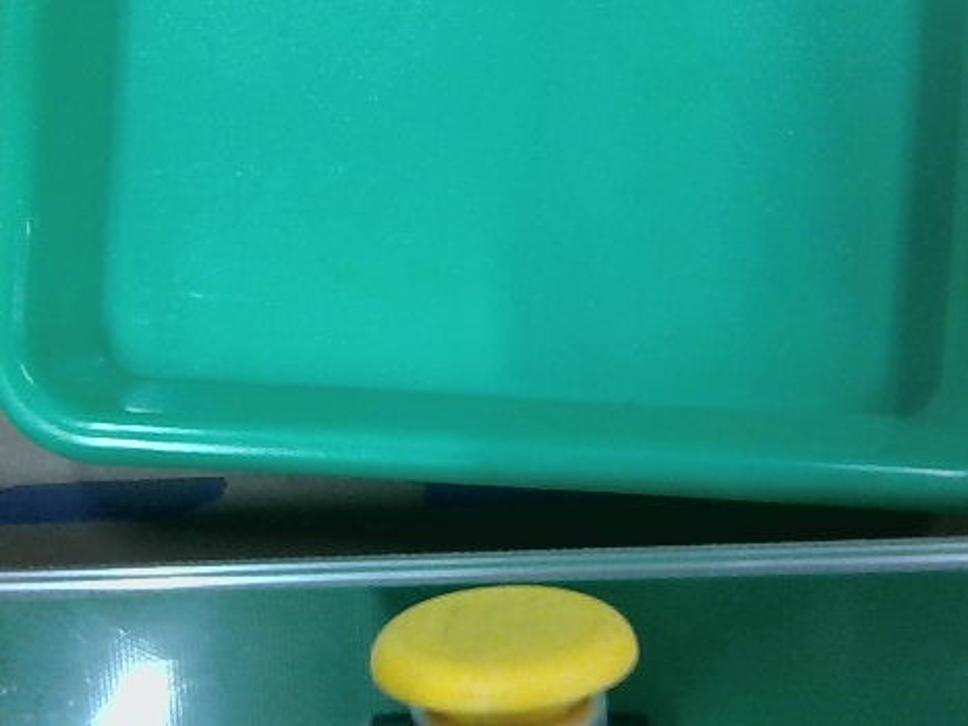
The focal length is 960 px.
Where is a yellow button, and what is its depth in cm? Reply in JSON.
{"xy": [502, 660], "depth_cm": 14.2}
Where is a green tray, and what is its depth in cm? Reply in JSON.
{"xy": [676, 210], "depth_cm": 24.0}
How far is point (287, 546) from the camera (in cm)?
24.4
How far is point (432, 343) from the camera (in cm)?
24.1
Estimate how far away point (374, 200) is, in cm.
24.1
